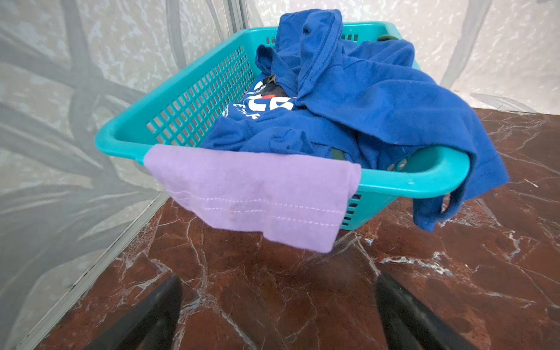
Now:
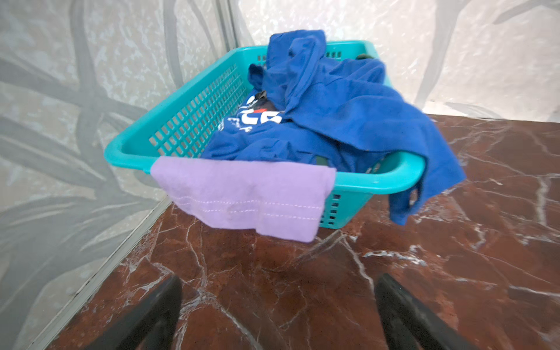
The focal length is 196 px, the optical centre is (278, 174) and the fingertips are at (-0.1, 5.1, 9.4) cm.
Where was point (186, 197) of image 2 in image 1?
[184, 192]
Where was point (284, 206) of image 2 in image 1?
[298, 209]
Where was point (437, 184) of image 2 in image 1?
[476, 186]
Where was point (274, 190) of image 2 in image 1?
[287, 189]
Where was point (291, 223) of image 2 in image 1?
[306, 229]
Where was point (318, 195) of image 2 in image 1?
[339, 196]
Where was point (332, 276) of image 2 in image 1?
[345, 284]
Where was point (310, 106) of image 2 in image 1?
[327, 92]
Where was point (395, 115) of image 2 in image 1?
[430, 102]
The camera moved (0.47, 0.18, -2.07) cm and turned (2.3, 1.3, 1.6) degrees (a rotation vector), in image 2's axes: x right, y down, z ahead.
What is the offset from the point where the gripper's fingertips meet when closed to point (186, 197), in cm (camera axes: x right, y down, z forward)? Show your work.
Same point in image 1: (184, 192)
Lens distortion: small
Corrected for the turn = (184, 192) rotated by (-2.3, -1.3, -1.6) degrees = (179, 203)
Shift in x = 179 − 186 = -7 px, too small to triangulate
Estimated depth ≈ 15.0 cm
Right of the camera = (x − centre x) × depth ÷ focal length = (186 − 278) × 15.0 ÷ 196 = -7.0 cm
Down from the camera = (y − centre y) × depth ÷ focal length = (197 − 174) × 15.0 ÷ 196 = 1.8 cm
From the fingertips = (right, down, depth) − fingertips = (-7.0, 1.8, 15.0) − (-0.1, 5.1, 9.4) = (-6.9, -3.3, 5.6) cm
Between the fingers? no
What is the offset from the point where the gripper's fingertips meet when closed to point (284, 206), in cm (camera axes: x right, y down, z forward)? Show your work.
Same point in image 1: (298, 209)
Lens distortion: small
Corrected for the turn = (298, 209) rotated by (-2.3, -1.3, -1.6) degrees = (295, 217)
Shift in x = 295 − 284 = 11 px
Pixels from centre = 295 − 278 = 17 px
Depth = (focal length × move right − pixels from centre × move ahead) ÷ shift = (196 × 0.47 − 17 × (-2.07)) ÷ 11 = (92.12 − (-35.19)) ÷ 11 = 127.31 ÷ 11 = 11.6 cm
Right of the camera = (x − centre x) × depth ÷ focal length = (284 − 278) × 11.6 ÷ 196 = 0.4 cm
Down from the camera = (y − centre y) × depth ÷ focal length = (206 − 174) × 11.6 ÷ 196 = 1.9 cm
From the fingertips = (right, down, depth) − fingertips = (0.4, 1.9, 11.6) − (-0.1, 5.1, 9.4) = (0.5, -3.2, 2.2) cm
Between the fingers? no
